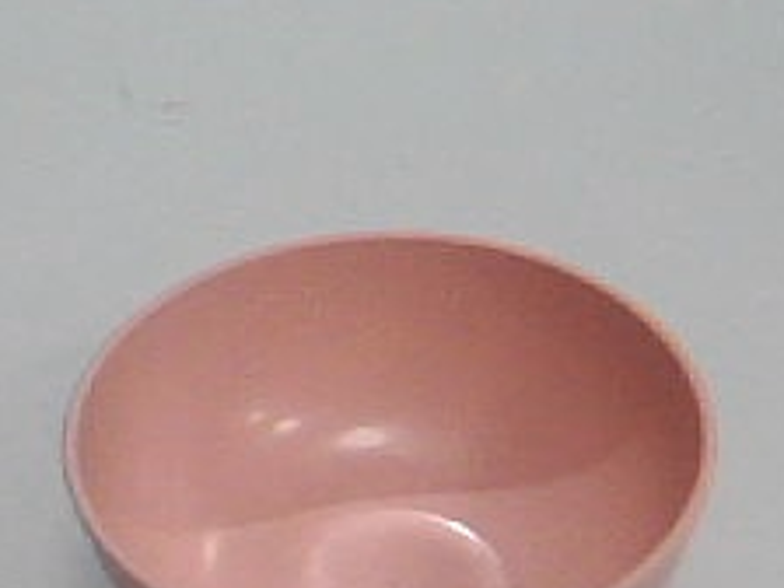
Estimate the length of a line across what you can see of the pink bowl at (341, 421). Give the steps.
Real size ≈ 12.9 cm
Edges: (71, 480), (711, 449)
Size in the image = √((711 - 71)² + (480 - 449)²) = 641 px
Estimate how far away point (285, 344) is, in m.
0.411
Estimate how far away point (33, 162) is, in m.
0.560
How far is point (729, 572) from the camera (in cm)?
39.4
